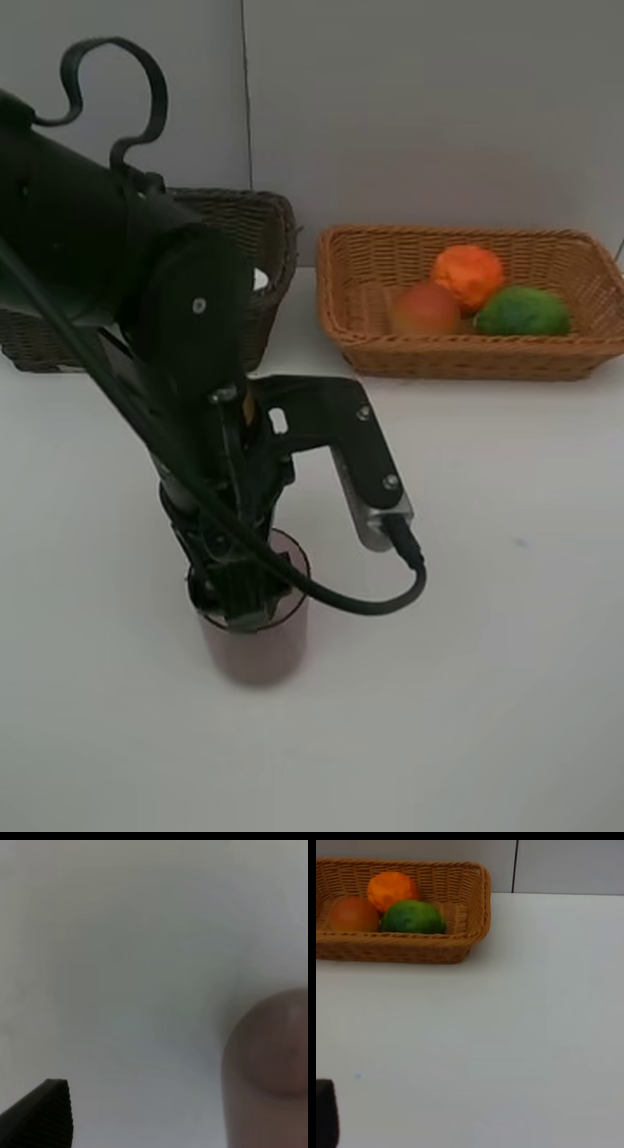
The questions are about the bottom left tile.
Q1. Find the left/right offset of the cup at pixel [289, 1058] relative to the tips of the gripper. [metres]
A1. Right: 0.042 m.

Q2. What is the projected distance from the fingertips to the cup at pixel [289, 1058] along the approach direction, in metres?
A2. Approximately 0.040 m.

